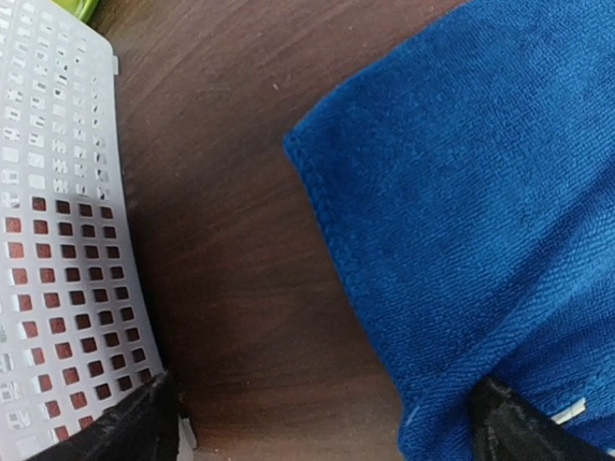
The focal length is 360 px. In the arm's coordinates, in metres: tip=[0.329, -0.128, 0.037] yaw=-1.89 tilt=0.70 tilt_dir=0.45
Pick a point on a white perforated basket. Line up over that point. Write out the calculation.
White perforated basket: pixel (61, 342)
Where the gripper would land: (365, 371)
Error right in the image ≈ -0.100 m
Error up in the image ≈ 0.003 m
Image right, in the arm's axes = (cos(yaw), sin(yaw)) = (cos(-1.89), sin(-1.89)) = (-0.314, -0.949)
Image up, in the arm's axes = (-sin(yaw), cos(yaw)) = (0.949, -0.314)
Move = error right · image right + error up · image up = -0.100 · (-0.314, -0.949) + 0.003 · (0.949, -0.314) = (0.034, 0.094) m
New position = tip + move = (0.329, -0.128) + (0.034, 0.094) = (0.363, -0.034) m
Length of the move = √(0.034² + 0.094²) = 0.100 m
Lined up to begin with (within 0.02 m)? 0.100 ≥ 0.02, so no
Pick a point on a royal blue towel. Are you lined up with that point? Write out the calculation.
Royal blue towel: pixel (477, 171)
Where the gripper would land: (365, 371)
Error right in the image ≈ 0.038 m
Error up in the image ≈ 0.065 m
Image right, in the arm's axes = (cos(yaw), sin(yaw)) = (cos(-1.89), sin(-1.89)) = (-0.314, -0.949)
Image up, in the arm's axes = (-sin(yaw), cos(yaw)) = (0.949, -0.314)
Move = error right · image right + error up · image up = 0.038 · (-0.314, -0.949) + 0.065 · (0.949, -0.314) = (0.050, -0.056) m
New position = tip + move = (0.329, -0.128) + (0.050, -0.056) = (0.379, -0.184) m
Length of the move = √(0.050² + (-0.056)²) = 0.075 m
Lined up (within 0.02 m)? 0.075 ≥ 0.02, so no
